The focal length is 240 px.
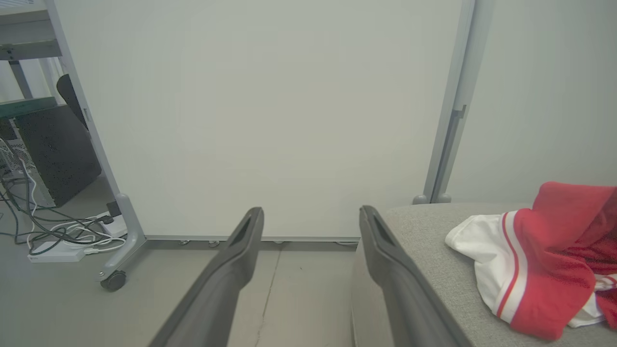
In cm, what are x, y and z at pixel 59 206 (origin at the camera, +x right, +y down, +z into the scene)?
(-123.1, 16.7, 113.0)

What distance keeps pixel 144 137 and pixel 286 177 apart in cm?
40.8

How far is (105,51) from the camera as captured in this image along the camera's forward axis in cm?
55.7

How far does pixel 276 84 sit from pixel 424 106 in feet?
1.265

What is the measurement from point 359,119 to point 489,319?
49.9cm

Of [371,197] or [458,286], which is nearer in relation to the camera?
[458,286]

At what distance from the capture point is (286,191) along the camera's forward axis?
28.50 inches

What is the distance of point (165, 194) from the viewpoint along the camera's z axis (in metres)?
0.729

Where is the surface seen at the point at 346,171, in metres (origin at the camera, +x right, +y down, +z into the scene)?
(0.114, -0.002, 0.696)

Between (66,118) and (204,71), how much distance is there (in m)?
1.231

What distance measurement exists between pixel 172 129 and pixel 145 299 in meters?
0.478

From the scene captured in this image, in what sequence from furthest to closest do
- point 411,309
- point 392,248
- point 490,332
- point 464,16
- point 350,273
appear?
point 350,273 > point 464,16 > point 490,332 > point 392,248 > point 411,309

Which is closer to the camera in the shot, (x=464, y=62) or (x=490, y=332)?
(x=490, y=332)

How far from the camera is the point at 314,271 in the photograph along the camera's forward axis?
0.727m

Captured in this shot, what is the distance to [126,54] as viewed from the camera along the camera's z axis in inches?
22.03

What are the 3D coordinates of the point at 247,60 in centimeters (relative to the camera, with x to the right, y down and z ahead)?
(-14.4, -26.8, 56.7)

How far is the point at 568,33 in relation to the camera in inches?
20.88

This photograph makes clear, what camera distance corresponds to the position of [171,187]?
71.8 cm

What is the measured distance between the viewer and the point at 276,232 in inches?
31.13

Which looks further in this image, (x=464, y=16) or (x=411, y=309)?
(x=464, y=16)

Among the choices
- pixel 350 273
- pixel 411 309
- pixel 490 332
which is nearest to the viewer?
pixel 411 309

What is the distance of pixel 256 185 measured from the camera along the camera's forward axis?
715 millimetres

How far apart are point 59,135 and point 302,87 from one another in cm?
138.3
